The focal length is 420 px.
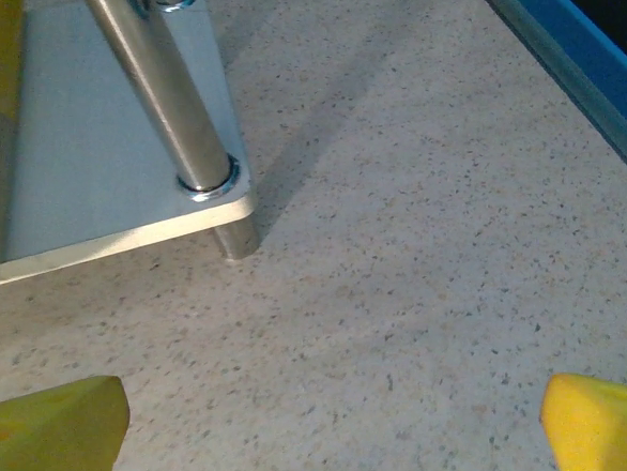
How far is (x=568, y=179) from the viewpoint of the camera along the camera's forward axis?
0.269 m

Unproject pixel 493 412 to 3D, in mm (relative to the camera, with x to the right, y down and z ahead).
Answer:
(89, 87, 201)

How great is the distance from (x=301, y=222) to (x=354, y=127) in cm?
8.7

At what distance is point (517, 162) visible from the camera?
27.8cm

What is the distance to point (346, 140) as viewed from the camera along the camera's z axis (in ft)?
0.974

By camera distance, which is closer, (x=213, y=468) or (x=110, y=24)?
(x=110, y=24)

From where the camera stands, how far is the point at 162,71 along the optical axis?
0.144 m

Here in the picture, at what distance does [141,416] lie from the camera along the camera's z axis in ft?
0.693

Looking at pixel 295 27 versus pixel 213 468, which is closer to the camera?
pixel 213 468

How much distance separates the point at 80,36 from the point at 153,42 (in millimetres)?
177

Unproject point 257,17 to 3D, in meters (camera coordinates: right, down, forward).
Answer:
(-0.050, -0.195, 0.378)

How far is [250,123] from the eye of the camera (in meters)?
0.311

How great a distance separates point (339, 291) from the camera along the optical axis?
23.9 centimetres

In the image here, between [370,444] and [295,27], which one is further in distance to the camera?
[295,27]

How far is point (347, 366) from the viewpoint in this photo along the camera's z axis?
0.713ft

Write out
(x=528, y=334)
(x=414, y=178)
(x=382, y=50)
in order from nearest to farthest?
(x=528, y=334) < (x=414, y=178) < (x=382, y=50)

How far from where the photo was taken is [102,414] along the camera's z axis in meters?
0.085

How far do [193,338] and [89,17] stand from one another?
0.221 m

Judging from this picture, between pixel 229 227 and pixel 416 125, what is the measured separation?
0.159 metres

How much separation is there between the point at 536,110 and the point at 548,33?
0.519 feet

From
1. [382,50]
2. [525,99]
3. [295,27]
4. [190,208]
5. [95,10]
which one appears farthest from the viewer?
[295,27]

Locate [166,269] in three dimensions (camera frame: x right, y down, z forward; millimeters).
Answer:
(-88, 20, 253)

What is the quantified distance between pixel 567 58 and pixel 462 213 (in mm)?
234
